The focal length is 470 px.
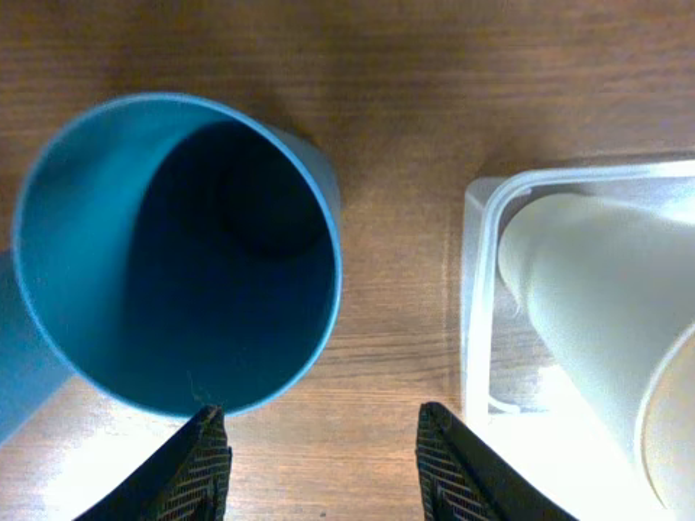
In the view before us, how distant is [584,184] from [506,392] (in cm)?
13.9

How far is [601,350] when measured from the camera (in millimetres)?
149

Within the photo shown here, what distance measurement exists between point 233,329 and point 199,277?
0.05m

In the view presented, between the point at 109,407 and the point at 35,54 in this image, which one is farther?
the point at 109,407

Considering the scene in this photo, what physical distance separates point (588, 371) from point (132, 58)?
0.28 metres

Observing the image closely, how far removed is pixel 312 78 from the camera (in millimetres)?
266

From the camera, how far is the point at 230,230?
0.29 metres

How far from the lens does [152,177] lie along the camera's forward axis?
18.5 centimetres

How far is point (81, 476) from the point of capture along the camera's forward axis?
0.35 meters

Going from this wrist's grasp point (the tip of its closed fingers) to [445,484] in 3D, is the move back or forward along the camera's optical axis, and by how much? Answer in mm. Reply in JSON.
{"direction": "back", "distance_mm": 19}

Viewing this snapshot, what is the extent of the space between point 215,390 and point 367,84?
0.19m

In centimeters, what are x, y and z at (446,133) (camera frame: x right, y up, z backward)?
(5.6, 7.2, -27.1)

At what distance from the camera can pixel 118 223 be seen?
6.68 inches

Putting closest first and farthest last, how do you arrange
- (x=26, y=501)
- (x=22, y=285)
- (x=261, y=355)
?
1. (x=22, y=285)
2. (x=261, y=355)
3. (x=26, y=501)

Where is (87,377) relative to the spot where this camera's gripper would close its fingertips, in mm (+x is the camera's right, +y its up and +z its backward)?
(-71, 0, -38)

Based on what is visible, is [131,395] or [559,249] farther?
[559,249]

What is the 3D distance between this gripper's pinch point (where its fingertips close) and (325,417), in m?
0.24

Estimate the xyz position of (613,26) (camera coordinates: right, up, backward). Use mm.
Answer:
(141, 124, -253)

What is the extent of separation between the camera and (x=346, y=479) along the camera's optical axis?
13.20 inches

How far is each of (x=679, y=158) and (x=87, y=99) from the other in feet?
1.13

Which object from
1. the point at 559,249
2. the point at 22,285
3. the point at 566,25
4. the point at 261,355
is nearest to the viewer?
the point at 22,285

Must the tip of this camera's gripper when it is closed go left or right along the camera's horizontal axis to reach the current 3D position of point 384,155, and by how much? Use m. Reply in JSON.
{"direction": "right", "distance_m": 0.026}

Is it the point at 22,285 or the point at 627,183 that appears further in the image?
the point at 627,183

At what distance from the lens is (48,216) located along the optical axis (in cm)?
13.3

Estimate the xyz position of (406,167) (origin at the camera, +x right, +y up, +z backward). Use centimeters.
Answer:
(3.4, 5.4, -27.7)

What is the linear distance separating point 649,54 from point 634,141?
0.04 meters

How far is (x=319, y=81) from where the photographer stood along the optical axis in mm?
267
